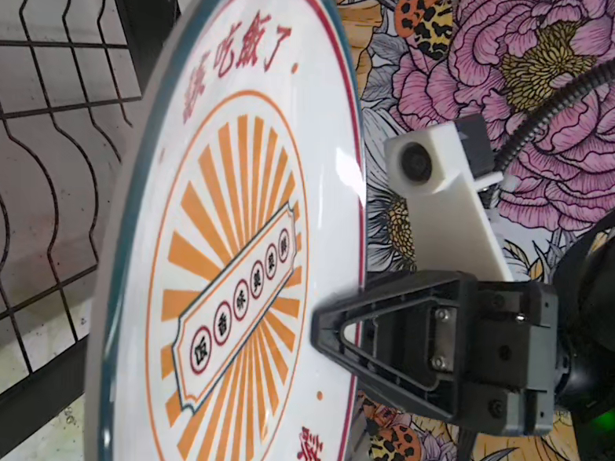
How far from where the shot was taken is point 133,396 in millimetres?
101

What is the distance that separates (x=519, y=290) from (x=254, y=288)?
0.15m

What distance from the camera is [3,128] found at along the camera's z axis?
26.8 centimetres

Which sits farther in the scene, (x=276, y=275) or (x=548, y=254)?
(x=548, y=254)

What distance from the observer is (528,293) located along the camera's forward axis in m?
0.27

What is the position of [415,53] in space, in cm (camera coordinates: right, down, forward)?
(13.1, -21.8, 74.5)

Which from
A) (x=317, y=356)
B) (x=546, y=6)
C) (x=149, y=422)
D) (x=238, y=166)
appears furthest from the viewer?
(x=546, y=6)

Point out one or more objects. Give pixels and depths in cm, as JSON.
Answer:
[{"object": "plate", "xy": [226, 308], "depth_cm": 16.0}]

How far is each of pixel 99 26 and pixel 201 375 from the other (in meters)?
0.30

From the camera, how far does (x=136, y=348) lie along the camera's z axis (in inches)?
4.05

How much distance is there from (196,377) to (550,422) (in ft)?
0.62

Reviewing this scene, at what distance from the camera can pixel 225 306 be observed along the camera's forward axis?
0.525 feet

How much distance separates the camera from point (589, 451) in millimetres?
330

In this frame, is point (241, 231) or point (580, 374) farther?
point (580, 374)

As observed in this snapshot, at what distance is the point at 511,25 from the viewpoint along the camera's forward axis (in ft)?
2.33

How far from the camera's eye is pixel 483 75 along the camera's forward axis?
723 mm

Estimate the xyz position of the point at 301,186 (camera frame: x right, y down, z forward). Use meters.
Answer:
(-0.005, -0.017, 0.218)

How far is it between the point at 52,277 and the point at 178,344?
0.640ft
